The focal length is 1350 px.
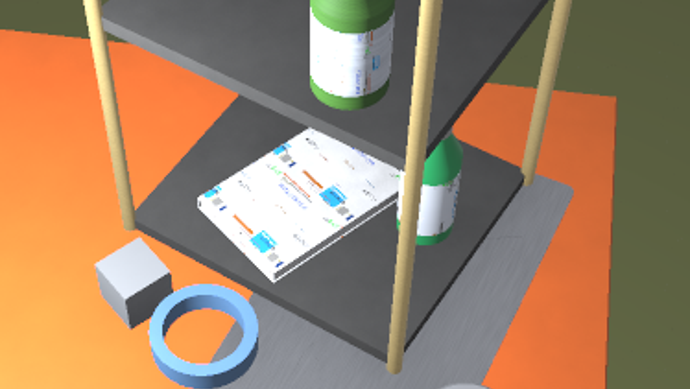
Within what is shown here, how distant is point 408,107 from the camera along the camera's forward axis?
1048mm

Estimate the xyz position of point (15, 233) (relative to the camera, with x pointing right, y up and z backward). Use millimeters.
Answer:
(-328, -38, -1326)

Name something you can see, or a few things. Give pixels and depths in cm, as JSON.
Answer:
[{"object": "book", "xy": [299, 201], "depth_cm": 131.8}, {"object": "cube", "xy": [133, 282], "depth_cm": 123.0}]

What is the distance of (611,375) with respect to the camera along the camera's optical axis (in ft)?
7.634

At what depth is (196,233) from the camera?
51.59 inches

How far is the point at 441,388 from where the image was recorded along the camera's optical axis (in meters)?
1.190

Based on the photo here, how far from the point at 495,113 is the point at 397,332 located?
349 mm

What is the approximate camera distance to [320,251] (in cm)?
129.9

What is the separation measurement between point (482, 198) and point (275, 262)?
221 millimetres

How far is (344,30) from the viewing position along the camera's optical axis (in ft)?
3.216

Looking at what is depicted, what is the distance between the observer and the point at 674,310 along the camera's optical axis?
2.413 metres

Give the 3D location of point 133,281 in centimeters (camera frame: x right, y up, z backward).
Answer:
(-19.4, -8.0, -123.2)

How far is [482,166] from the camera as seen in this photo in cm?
137.1

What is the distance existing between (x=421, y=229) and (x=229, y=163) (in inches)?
8.44
